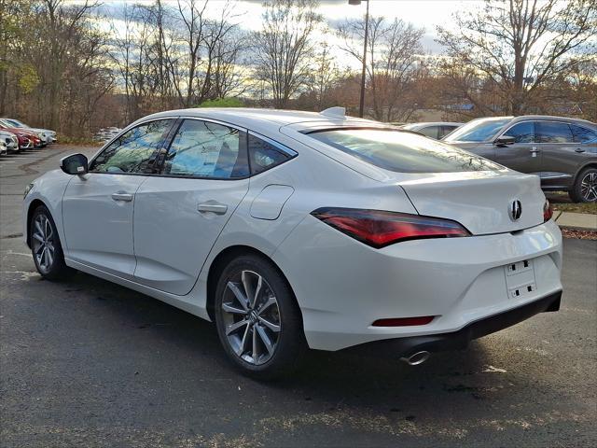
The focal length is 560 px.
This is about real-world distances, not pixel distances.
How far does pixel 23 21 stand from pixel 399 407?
123 feet

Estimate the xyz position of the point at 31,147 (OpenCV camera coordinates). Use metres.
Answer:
(-14.57, -4.14, 30.59)

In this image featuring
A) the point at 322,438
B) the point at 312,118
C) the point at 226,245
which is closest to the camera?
the point at 322,438

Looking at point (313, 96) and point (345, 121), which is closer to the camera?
point (345, 121)

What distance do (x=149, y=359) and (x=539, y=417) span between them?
90.9 inches

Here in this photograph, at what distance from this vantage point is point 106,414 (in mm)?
2885

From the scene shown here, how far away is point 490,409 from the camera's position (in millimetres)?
3031

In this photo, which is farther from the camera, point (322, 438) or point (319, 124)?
point (319, 124)

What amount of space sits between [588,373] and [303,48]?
52705mm

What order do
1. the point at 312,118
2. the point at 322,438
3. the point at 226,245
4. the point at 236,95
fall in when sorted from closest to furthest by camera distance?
the point at 322,438
the point at 226,245
the point at 312,118
the point at 236,95

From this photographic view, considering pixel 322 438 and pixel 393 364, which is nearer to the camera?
pixel 322 438

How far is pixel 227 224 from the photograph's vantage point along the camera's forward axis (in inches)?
129

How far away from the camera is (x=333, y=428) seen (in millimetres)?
2791

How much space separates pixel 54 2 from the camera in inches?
1741

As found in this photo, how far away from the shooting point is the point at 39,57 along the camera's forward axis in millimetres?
44906

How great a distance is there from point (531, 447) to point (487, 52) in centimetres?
2324

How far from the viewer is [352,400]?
3.09 meters

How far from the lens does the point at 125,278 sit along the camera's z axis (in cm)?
418

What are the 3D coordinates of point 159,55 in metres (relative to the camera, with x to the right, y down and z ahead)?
(-11.89, -14.35, 47.84)

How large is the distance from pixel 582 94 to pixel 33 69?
1250 inches

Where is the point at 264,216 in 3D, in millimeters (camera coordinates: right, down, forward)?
(-188, -44, 3098)

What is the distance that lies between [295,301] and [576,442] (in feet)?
5.03

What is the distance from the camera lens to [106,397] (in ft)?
10.1
